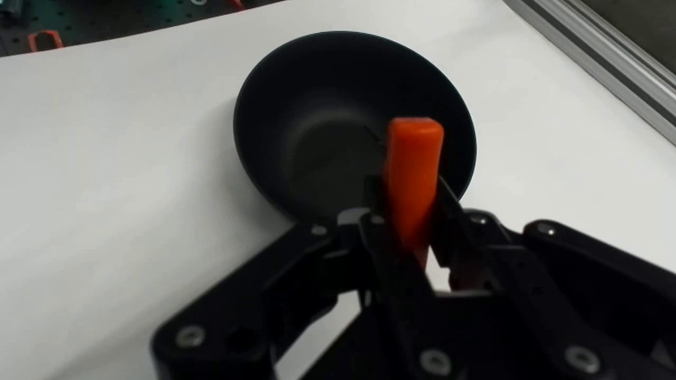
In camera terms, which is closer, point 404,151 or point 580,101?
point 404,151

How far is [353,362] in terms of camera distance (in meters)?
0.076

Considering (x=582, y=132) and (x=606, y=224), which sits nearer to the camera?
(x=606, y=224)

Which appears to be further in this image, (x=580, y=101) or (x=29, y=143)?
(x=580, y=101)

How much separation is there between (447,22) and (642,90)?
0.846ft

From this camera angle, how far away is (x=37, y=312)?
26.4cm

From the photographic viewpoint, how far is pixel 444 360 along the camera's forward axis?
0.224 feet

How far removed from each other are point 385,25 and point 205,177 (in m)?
0.315

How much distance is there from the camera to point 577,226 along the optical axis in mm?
385

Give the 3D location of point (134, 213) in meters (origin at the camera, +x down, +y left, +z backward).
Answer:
(0.017, 0.165, -0.311)

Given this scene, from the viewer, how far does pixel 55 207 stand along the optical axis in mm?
302

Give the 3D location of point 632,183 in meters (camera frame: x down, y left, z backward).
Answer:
(-0.009, -0.321, -0.426)

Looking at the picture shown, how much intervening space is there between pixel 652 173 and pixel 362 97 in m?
0.347

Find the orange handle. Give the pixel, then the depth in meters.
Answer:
(414, 157), 0.138 meters

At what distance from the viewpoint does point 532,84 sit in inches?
19.13

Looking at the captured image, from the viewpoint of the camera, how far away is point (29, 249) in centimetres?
28.3

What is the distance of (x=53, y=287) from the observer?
273 millimetres

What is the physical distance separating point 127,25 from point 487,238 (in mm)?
478

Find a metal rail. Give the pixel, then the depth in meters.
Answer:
(608, 58), 0.505 meters

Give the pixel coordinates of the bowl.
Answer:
(322, 157)
